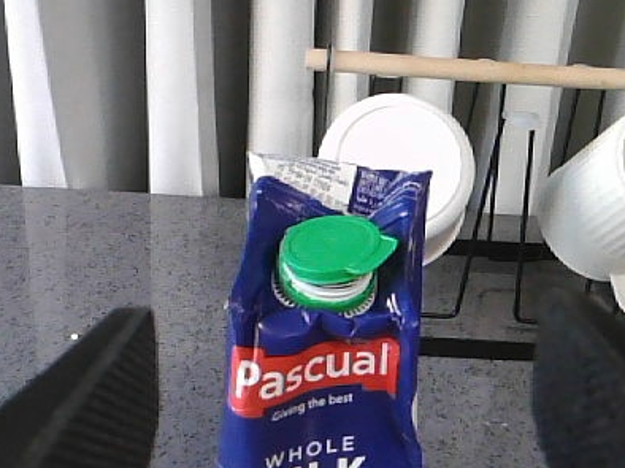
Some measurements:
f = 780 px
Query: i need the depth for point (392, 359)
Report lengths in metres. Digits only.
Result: 0.231
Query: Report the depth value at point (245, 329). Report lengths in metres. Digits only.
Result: 0.222
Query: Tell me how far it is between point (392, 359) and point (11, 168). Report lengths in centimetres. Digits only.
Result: 57.6
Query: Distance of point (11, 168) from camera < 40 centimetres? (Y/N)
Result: N
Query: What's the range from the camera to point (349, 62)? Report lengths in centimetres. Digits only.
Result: 47.2
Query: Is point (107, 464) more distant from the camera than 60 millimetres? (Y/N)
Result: Y
